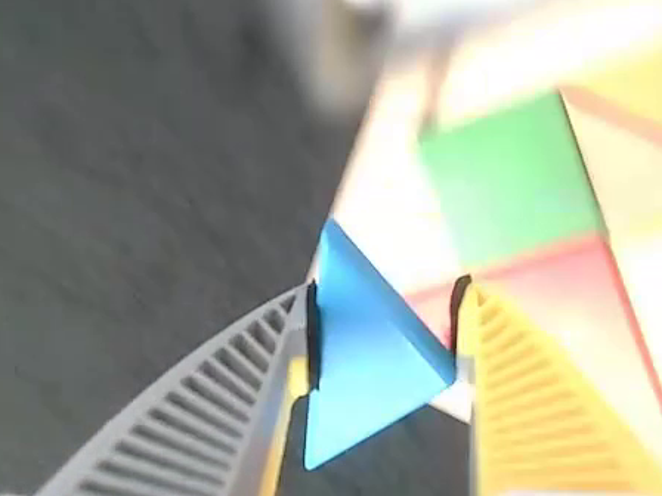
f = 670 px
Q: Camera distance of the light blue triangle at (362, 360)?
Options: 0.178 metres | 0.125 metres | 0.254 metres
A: 0.125 metres
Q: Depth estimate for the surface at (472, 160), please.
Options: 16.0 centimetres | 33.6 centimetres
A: 16.0 centimetres
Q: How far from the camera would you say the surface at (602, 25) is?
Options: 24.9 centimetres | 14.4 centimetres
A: 14.4 centimetres
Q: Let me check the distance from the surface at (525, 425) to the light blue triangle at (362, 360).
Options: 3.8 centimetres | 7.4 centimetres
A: 3.8 centimetres
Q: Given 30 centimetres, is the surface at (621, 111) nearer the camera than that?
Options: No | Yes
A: Yes
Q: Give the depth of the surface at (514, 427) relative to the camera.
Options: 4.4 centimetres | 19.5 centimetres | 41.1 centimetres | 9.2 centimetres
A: 9.2 centimetres
